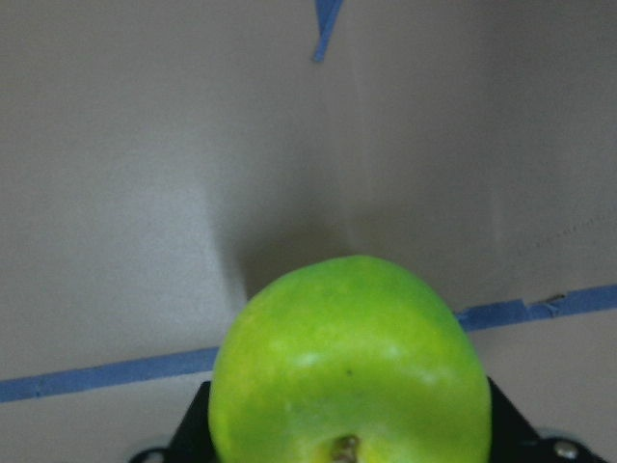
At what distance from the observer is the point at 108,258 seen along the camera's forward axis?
0.162 m

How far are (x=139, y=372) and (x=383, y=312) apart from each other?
110 millimetres

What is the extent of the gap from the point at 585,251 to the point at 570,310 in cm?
2.3

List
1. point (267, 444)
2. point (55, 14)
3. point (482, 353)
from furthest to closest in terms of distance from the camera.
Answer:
point (482, 353) → point (55, 14) → point (267, 444)

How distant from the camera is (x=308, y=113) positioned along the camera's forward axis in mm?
146

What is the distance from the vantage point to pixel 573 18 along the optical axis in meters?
0.136

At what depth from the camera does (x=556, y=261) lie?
0.159 metres

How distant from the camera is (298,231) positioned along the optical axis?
0.157 m

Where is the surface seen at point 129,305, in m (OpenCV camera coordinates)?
(-0.067, 0.027, 0.168)

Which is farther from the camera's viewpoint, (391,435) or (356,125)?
(356,125)

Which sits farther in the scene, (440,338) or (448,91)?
(448,91)

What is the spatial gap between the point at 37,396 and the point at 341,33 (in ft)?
0.593

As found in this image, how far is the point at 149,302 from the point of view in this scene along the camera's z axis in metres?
0.167

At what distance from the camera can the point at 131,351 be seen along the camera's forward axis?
6.82 inches

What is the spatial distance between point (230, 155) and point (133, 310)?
0.230 ft

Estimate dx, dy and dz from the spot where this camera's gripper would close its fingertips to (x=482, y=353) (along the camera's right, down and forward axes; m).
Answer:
(0.053, -0.012, 0.009)

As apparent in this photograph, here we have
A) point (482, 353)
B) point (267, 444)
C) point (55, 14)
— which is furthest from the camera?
point (482, 353)

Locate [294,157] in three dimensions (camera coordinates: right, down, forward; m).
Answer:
(-0.005, -0.025, 0.150)

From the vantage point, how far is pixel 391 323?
114 millimetres

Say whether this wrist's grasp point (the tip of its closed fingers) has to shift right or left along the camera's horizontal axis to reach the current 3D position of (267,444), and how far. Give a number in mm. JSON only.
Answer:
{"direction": "left", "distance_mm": 23}

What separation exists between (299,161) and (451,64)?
0.057 meters

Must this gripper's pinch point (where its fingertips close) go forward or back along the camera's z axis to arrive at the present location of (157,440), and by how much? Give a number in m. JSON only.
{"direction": "forward", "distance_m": 0.024}

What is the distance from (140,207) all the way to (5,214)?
0.049 metres

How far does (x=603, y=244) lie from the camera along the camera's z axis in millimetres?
156

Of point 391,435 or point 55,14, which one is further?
point 55,14

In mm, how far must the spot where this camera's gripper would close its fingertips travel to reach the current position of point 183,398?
66

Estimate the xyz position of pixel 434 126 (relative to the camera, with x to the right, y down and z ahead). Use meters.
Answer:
(0.041, -0.035, 0.146)
